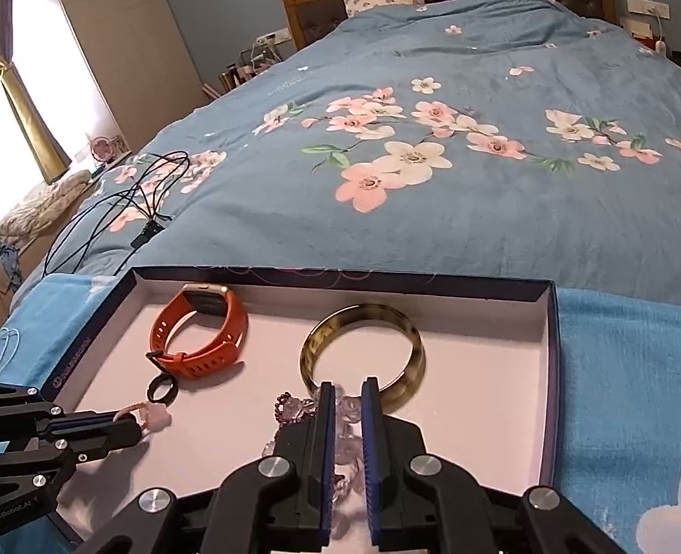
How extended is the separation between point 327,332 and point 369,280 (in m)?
0.036

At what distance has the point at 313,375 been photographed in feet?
0.629

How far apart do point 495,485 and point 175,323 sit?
22.0cm

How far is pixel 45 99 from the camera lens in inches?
67.65

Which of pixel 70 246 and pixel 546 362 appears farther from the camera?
pixel 70 246

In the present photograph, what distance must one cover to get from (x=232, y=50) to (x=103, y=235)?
216.8 cm

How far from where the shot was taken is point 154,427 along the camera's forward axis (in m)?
0.191

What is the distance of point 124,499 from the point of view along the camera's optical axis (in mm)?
161

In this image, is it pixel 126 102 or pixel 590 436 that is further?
pixel 126 102

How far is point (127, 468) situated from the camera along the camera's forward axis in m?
0.176

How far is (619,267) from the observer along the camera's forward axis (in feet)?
0.895

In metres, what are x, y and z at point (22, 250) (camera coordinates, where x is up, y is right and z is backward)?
(0.171, -1.702, -1.537)

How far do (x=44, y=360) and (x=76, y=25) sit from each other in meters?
2.437

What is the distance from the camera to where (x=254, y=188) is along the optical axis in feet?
1.612

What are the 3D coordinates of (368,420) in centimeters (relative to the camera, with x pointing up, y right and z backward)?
(-3.8, 0.7, -9.6)

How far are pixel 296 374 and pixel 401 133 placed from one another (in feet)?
1.382

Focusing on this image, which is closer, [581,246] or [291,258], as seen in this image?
[581,246]

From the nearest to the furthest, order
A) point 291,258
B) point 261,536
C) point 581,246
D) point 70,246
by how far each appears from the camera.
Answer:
point 261,536, point 581,246, point 291,258, point 70,246

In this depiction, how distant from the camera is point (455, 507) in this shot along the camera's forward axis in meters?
0.062

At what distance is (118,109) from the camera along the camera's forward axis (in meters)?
1.968

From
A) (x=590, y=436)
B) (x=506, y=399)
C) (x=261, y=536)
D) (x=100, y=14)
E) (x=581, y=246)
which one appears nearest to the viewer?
(x=261, y=536)

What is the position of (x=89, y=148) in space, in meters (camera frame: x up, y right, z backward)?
(0.900, -1.705, -2.114)

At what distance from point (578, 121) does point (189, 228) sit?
650 millimetres
